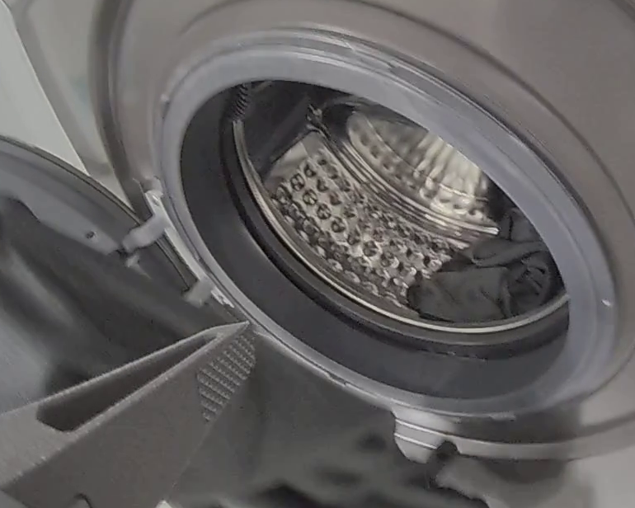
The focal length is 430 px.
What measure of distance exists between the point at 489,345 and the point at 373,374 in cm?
10.7

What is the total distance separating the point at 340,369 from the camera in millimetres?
414

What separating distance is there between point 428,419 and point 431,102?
34.8cm

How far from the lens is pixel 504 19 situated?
119 mm

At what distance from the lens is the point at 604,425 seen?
28.2cm

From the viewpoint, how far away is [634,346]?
0.662ft

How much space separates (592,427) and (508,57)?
299 millimetres

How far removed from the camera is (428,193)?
2.044ft

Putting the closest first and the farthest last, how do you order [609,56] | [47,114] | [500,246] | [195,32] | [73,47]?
[609,56] → [195,32] → [73,47] → [47,114] → [500,246]

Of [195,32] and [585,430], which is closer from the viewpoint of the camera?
[195,32]

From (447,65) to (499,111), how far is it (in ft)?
0.089

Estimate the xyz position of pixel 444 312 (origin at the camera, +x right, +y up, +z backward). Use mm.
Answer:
(122, -61, -425)

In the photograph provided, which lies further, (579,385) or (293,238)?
(293,238)

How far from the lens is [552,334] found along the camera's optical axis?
310mm

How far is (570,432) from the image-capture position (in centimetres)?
31.2

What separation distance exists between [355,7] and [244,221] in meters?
0.284

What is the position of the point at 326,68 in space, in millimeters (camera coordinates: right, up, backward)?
(1, 77, -172)

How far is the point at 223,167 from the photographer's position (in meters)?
0.375

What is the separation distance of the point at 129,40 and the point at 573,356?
33.2 centimetres

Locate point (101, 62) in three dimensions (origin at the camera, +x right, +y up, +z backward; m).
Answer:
(-0.160, 0.123, -0.284)

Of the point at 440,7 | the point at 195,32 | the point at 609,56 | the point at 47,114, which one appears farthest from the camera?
the point at 47,114

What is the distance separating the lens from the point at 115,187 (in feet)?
1.301
